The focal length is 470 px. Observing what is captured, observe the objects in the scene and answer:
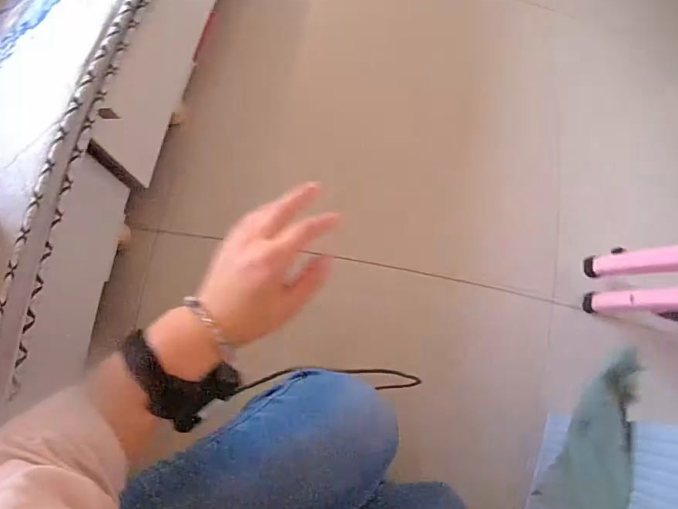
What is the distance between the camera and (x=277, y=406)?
473 mm

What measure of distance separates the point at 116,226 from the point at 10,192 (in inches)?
13.37

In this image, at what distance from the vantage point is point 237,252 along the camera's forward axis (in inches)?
14.19

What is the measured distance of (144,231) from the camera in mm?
825

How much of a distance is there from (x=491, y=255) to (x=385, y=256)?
0.700 ft

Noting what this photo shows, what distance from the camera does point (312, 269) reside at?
0.39 meters

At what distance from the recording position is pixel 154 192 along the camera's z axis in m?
0.84

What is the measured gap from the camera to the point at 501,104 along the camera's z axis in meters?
0.94

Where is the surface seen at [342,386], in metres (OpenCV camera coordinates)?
(0.005, 0.142, 0.499)

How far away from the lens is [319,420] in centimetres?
47.6

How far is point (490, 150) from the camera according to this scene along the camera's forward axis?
36.49 inches

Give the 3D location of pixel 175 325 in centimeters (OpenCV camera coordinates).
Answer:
(-12.0, 5.0, 33.0)

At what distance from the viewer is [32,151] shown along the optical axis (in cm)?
48.6

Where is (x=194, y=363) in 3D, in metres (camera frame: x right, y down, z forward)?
(-0.107, 0.080, 0.332)
